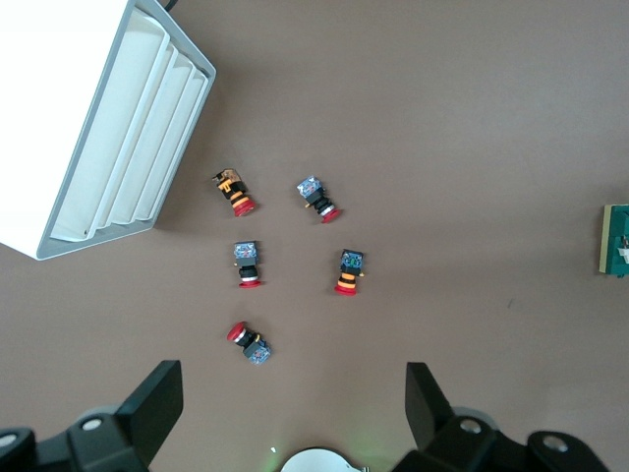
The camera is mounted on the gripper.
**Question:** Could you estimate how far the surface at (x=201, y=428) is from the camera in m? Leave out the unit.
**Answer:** 0.712

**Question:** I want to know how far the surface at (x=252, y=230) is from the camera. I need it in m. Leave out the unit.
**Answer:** 0.658

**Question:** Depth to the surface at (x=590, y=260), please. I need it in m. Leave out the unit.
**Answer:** 0.677

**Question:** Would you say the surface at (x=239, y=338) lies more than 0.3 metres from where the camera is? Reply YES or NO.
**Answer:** YES

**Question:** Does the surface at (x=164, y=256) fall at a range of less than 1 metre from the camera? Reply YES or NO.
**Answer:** YES

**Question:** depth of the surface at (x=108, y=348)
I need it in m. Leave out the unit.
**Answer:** 0.685

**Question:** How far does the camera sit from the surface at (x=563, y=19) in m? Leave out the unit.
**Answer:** 0.617

